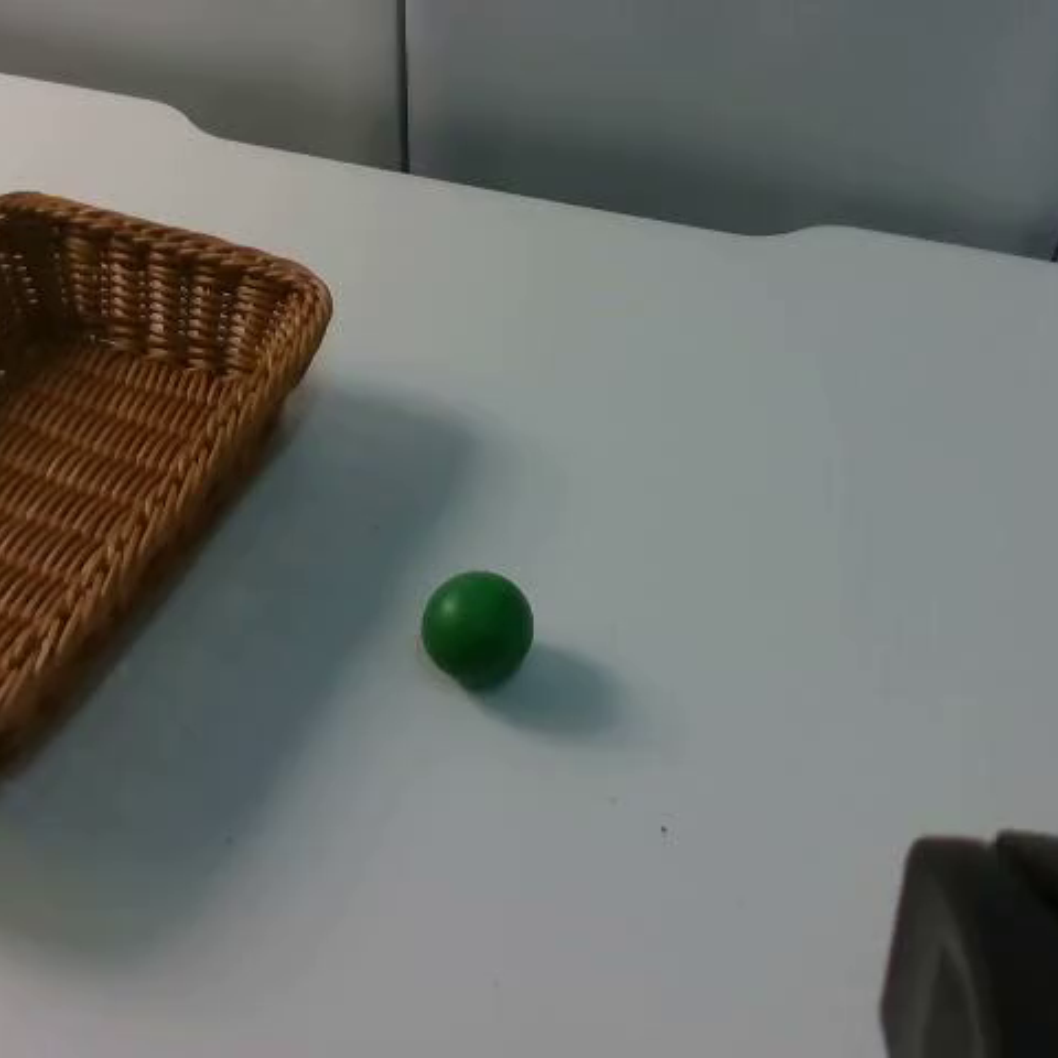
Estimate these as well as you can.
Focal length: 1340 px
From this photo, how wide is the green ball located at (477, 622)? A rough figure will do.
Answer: about 4 centimeters
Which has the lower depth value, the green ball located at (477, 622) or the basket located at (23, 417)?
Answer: the green ball
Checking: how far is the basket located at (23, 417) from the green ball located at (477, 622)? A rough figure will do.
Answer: about 26 centimeters
